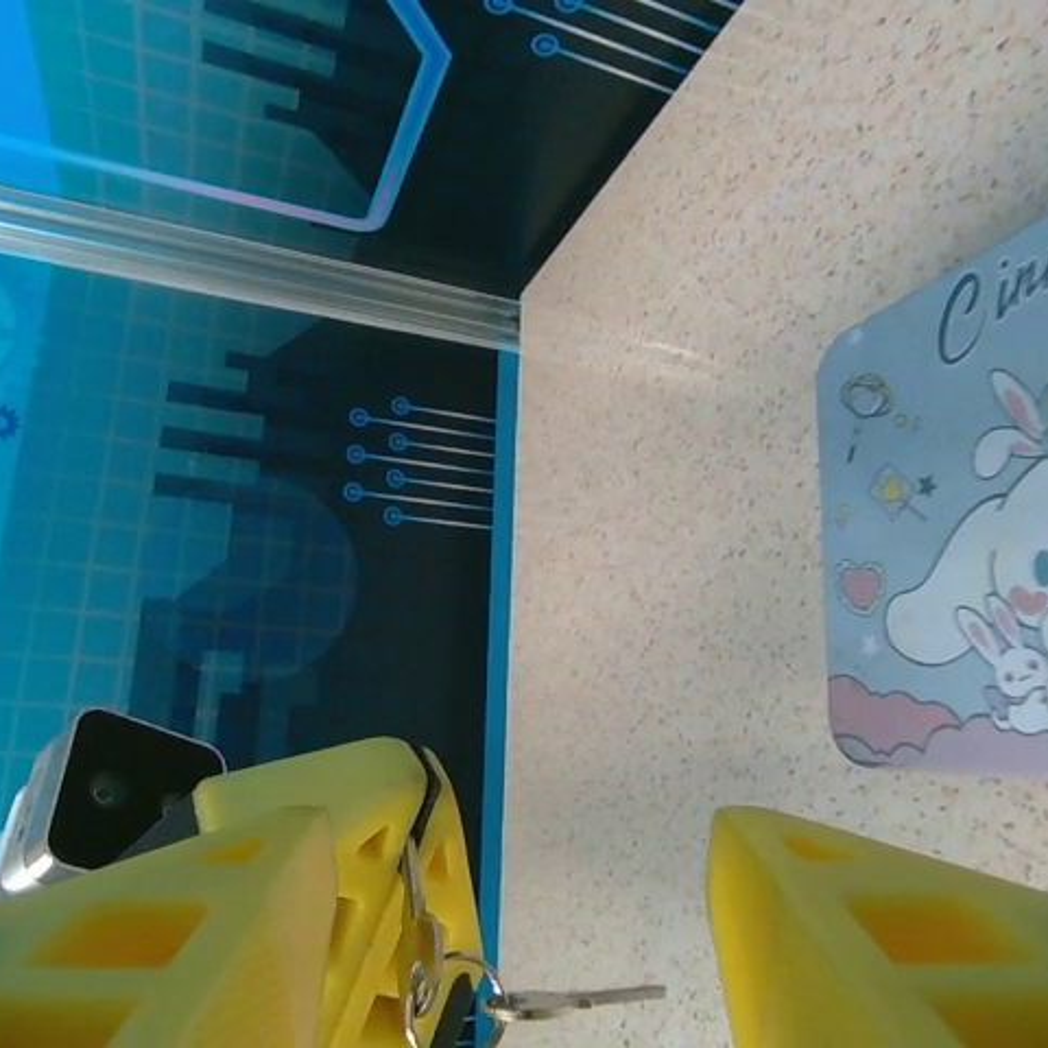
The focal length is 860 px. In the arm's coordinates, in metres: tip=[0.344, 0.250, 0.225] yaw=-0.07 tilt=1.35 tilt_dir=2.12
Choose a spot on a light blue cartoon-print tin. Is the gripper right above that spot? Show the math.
Light blue cartoon-print tin: at (1011, 442)
Spot straight below the gripper: right of the image
Gap right in the image ≈ -0.026 m
Gap up in the image ≈ 0.097 m
Image right, in the arm's axes = (cos(yaw), sin(yaw)) = (cos(-0.07), sin(-0.07)) = (0.998, -0.070)
Image up, in the arm's axes = (-sin(yaw), cos(yaw)) = (0.070, 0.998)
Move = gap right × image right + gap up × image up = -0.026 × (0.998, -0.070) + 0.097 × (0.070, 0.998) = (-0.019, 0.099) m
Goal = tip + move = (0.344, 0.250) + (-0.019, 0.099) = (0.325, 0.349) m
Length of the move = √((-0.019)² + 0.099²) = 0.101 m
Lined up (within 0.02 m)? 0.101 ≥ 0.02, so no
